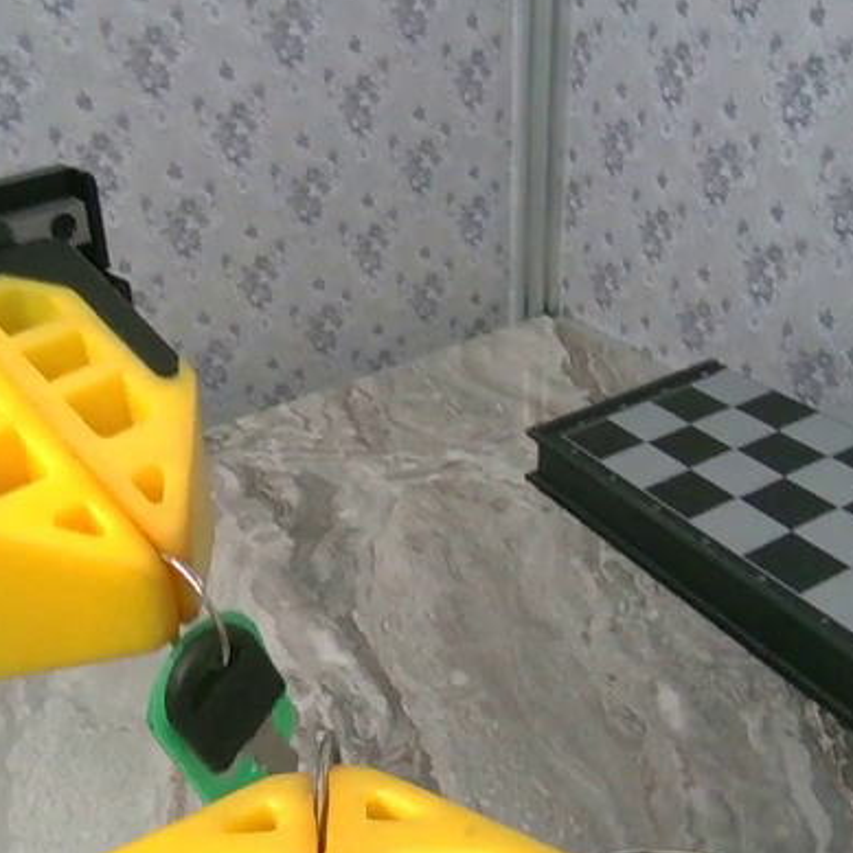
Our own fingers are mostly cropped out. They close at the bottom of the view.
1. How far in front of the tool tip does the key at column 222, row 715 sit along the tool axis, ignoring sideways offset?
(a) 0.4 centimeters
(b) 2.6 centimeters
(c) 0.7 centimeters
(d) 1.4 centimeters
(b) 2.6 centimeters
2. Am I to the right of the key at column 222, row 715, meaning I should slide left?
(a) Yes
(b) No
(a) Yes
